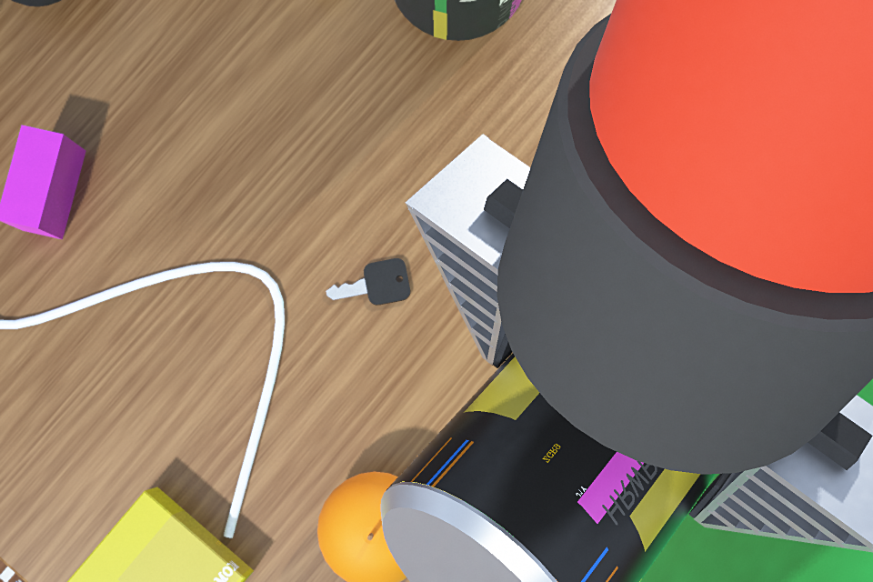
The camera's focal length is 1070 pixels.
(1) What's the distance to pixel column 568, row 436 from the camera position (inches)? Just the number.
Solution: 10.5
(2) Estimate the camera's range to the block at column 41, row 182. Use inches. Just the number.
Solution: 23.0
(3) What distance is the key at column 377, row 284 from the camera at (inches)? Just the number.
Solution: 24.1
(4) what is distance between the key at column 377, row 284 and the block at column 41, row 182
Use inches. Just the number.
Solution: 7.6
(5) What's the distance from my viewpoint to pixel column 566, row 2 (inches)? Just the number.
Solution: 24.9
(6) Tell which is farther away: pixel column 715, row 276 or pixel column 49, row 146.
Solution: pixel column 49, row 146
(7) From the viewpoint of this shot, is pixel column 307, row 359 under 40 inches away?
Solution: yes
